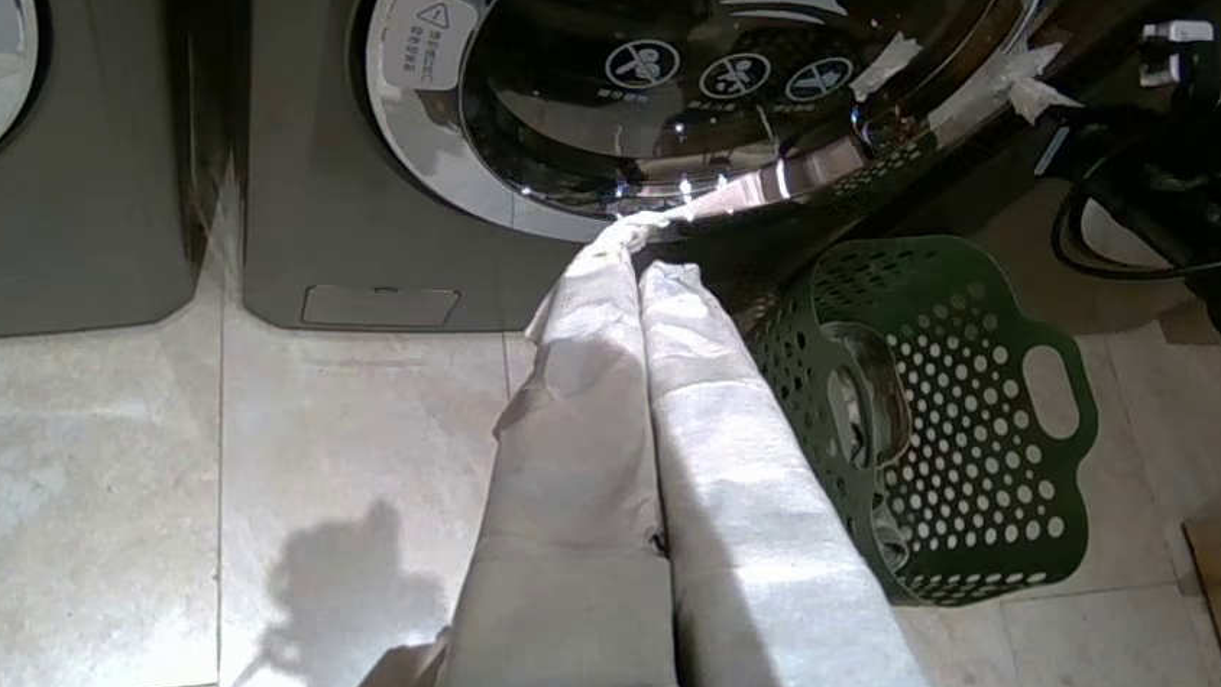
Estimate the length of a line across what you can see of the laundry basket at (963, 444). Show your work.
True size ~ 42.2 cm
Opposite edges: (857, 241), (1037, 584)
Size in pixels = sqrt((1037 - 857)**2 + (584 - 241)**2) = 387 px
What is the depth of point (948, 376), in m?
1.176
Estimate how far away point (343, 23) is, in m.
0.609
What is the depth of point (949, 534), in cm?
115.8
